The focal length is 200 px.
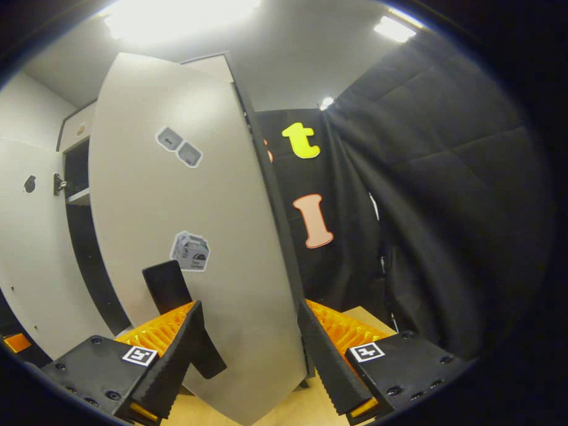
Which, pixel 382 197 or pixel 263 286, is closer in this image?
pixel 263 286

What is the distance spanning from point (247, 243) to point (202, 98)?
0.283 meters

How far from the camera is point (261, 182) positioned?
0.969ft

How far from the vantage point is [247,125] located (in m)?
0.297

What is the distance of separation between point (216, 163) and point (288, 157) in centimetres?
81.1

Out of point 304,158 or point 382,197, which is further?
point 304,158

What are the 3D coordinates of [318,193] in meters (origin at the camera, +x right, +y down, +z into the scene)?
(0.189, -0.121, 1.057)

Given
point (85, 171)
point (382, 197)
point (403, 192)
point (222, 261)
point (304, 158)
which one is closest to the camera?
point (222, 261)

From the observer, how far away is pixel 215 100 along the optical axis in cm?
27.3

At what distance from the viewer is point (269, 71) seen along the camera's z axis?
4.078 feet

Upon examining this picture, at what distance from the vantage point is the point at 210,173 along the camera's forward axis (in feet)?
0.841

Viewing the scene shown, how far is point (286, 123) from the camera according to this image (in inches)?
42.67

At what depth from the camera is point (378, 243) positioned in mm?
971

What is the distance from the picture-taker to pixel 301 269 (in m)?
0.909

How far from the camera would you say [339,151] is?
1113mm

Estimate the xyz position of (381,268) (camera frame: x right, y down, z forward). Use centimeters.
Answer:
(54.7, 33.1, 95.1)

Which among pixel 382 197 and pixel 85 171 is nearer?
pixel 85 171

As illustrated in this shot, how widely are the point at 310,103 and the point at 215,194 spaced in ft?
4.421

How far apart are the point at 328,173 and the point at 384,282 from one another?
76.1cm

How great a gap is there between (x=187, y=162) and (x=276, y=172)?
745mm

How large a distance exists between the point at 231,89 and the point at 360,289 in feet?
3.839

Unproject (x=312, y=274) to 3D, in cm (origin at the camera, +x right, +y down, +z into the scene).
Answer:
(15.0, 34.4, 94.2)

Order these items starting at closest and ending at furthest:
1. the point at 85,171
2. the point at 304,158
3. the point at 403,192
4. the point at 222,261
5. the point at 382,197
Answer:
the point at 222,261 < the point at 85,171 < the point at 403,192 < the point at 382,197 < the point at 304,158
